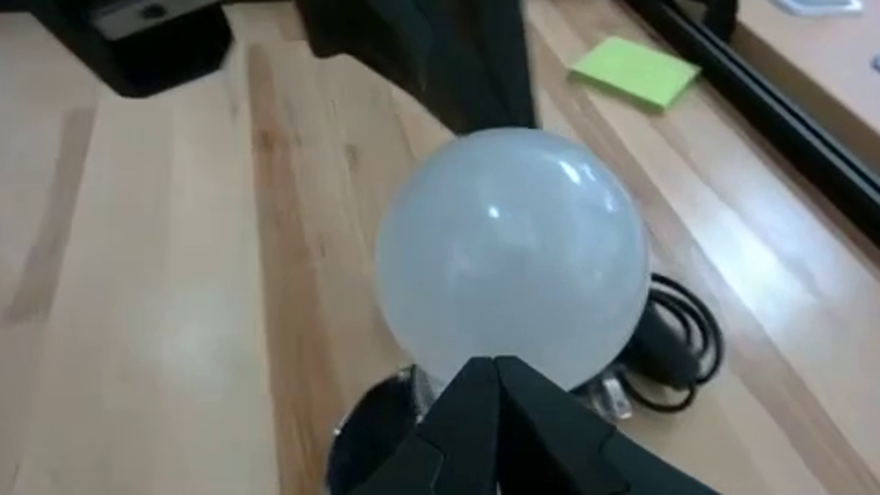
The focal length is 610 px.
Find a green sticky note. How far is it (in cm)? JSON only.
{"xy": [648, 74], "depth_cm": 43.8}
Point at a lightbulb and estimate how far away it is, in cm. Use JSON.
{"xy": [510, 236], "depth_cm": 12.0}
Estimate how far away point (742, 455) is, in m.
0.24
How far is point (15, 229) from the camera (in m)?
0.29
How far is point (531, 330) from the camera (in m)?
0.12
